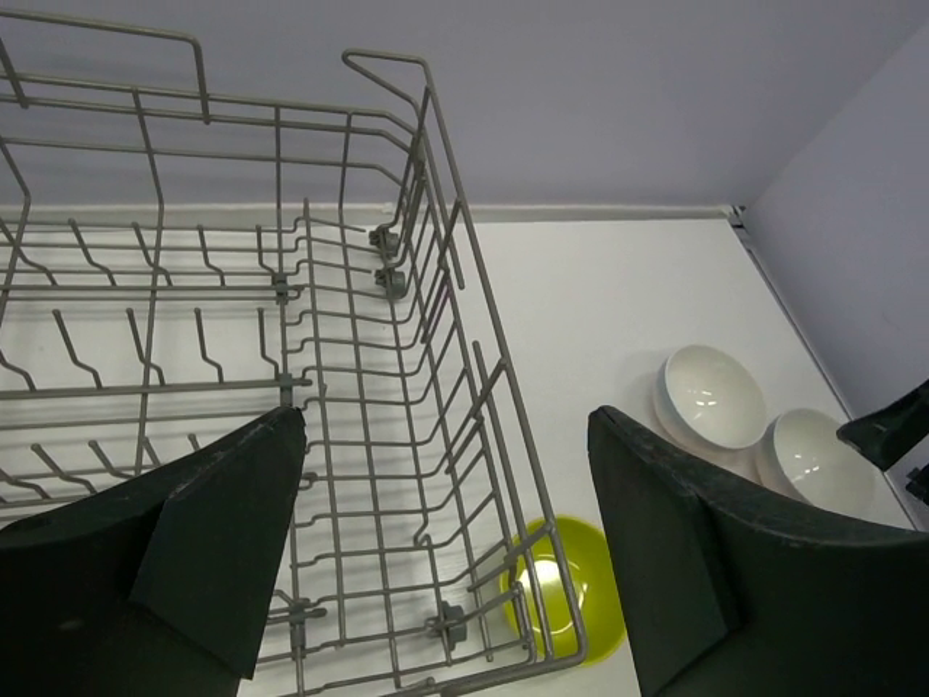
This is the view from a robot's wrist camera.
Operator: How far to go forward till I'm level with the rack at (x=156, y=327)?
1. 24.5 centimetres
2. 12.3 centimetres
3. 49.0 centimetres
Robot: 1
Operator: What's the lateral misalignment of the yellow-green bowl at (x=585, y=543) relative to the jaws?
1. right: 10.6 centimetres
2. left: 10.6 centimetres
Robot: 1
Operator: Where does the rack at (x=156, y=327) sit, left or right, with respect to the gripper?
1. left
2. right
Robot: 1
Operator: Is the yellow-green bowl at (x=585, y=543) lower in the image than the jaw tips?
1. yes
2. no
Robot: 1
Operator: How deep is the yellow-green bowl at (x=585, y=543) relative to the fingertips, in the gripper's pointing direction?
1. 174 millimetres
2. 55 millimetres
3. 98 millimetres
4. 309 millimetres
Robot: 3
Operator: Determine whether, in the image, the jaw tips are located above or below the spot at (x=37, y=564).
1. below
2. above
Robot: 2
